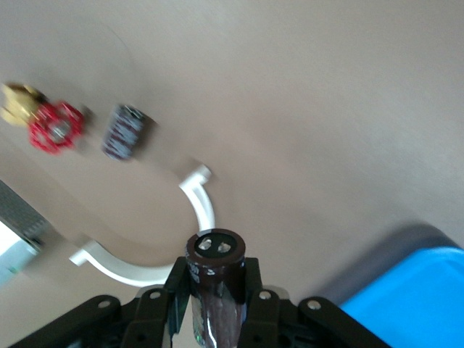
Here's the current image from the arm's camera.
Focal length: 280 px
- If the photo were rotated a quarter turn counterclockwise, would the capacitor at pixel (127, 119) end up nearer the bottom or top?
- Bottom
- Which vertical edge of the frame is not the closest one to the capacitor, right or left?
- Right
